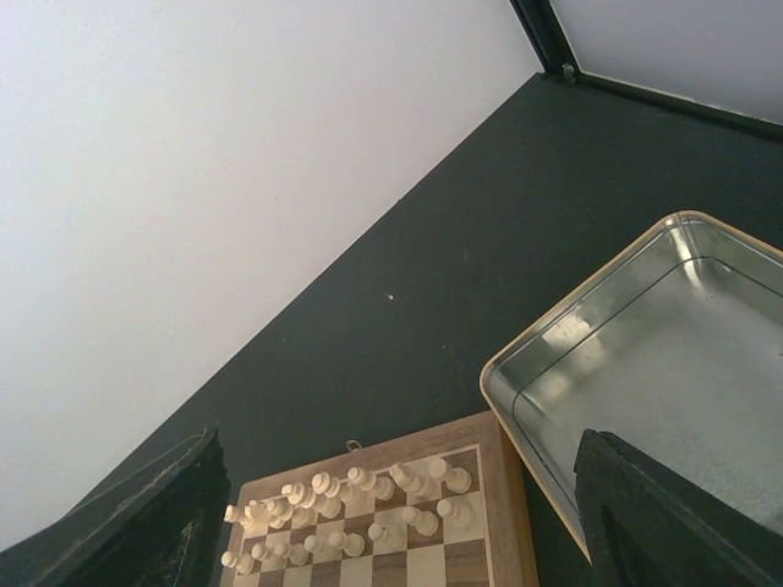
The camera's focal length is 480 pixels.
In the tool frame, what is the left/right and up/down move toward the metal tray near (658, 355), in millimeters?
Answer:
right 178mm, down 106mm
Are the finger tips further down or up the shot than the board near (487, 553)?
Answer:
up
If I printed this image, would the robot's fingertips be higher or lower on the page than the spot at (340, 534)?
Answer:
higher
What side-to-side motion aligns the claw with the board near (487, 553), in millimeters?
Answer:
right 58mm
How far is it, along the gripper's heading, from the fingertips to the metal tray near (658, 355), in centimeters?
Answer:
roughly 20.3cm
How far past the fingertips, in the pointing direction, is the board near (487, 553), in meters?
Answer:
roughly 0.126m
